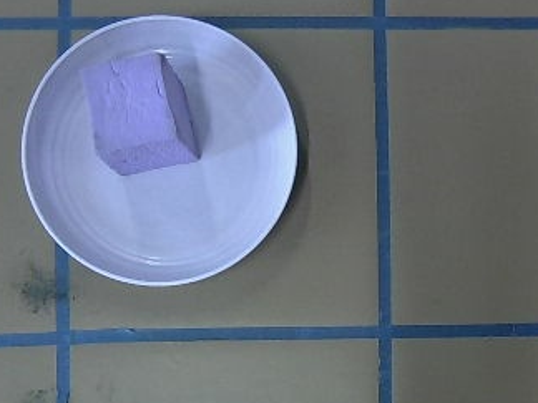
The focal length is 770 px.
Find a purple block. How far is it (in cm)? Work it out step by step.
Position in the image: (136, 100)
Edge pixels: (129, 58), (150, 167)
Span in the image = √((150 − 129)² + (167 − 58)²) = 111 px
Physical span ≈ 7.6 cm
Depth = focal length × physical span / span in the image = 770 × 7.6 / 111 = 52.7 cm
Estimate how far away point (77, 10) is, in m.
0.587
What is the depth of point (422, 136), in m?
0.592
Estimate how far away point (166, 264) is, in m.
0.571
